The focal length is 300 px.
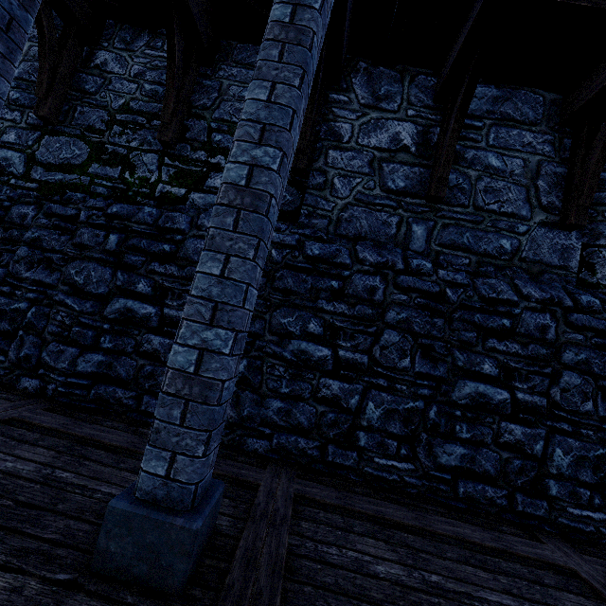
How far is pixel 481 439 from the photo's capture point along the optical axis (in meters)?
3.59

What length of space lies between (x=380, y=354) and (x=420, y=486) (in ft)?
5.18

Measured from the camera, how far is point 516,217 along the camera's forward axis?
14.4 ft

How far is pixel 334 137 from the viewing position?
462 centimetres

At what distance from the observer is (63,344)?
3967mm

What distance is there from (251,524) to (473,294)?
3652 mm

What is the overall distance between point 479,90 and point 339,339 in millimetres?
4401

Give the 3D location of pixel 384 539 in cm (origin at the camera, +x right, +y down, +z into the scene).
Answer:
(71, 204, 261)

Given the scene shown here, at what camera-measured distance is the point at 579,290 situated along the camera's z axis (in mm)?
4164

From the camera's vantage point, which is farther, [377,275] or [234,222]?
[377,275]

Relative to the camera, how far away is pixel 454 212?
4.43m

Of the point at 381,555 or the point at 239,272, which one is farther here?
the point at 381,555

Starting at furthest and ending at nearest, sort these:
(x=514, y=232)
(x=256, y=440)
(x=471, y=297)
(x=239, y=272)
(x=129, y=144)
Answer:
(x=129, y=144)
(x=514, y=232)
(x=471, y=297)
(x=256, y=440)
(x=239, y=272)

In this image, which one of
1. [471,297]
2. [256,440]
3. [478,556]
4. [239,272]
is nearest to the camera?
[239,272]

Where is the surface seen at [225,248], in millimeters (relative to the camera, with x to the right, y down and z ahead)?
(-491, -346, 1927)

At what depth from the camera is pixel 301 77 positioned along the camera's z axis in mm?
2070

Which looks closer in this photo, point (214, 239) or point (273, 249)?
point (214, 239)

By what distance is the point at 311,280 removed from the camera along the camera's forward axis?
400 centimetres

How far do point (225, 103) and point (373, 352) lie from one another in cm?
451

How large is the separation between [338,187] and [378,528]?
13.7 ft

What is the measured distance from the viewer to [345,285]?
13.2 ft

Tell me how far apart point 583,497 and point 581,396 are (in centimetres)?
112

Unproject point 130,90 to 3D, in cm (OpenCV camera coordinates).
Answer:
(-283, -349, 497)
